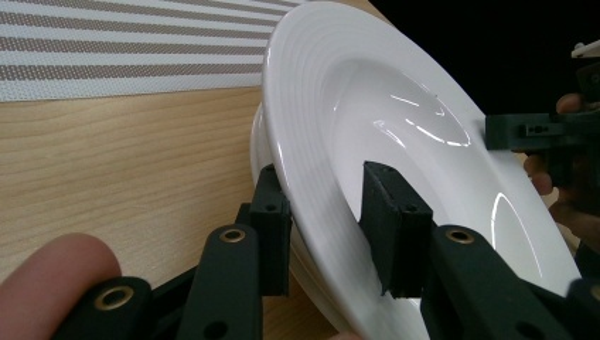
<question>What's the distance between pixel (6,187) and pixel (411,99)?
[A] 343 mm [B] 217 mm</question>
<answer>[B]</answer>
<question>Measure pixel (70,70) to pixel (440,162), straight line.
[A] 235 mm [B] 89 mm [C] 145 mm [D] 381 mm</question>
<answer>[A]</answer>
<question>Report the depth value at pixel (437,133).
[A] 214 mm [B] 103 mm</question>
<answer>[A]</answer>
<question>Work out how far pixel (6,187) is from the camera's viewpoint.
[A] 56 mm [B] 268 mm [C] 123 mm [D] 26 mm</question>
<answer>[C]</answer>
